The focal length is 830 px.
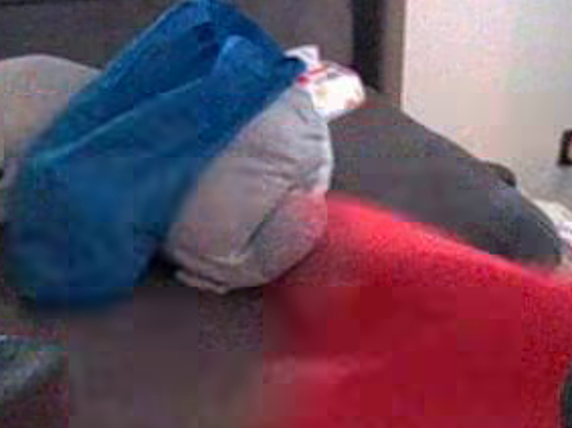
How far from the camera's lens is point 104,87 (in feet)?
3.104

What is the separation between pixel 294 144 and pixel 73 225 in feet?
0.828

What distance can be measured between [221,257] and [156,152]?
13.3 centimetres

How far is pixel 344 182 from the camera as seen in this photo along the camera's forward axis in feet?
3.098

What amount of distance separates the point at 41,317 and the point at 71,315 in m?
0.033

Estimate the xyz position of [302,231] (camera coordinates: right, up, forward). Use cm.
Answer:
(1.6, -2.0, 88.6)

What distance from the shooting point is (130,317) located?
2.913 feet

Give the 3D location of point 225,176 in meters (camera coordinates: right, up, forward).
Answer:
(-0.067, 0.039, 0.892)

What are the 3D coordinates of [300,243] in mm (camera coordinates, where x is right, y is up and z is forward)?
(14, -33, 888)

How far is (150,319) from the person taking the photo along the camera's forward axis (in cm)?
88.7

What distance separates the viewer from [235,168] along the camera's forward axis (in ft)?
2.929

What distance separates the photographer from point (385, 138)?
3.426ft

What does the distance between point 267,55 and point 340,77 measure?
235 mm

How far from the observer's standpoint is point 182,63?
0.916 m

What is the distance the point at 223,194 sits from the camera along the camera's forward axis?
0.890 metres

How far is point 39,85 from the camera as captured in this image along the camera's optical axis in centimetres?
106.0
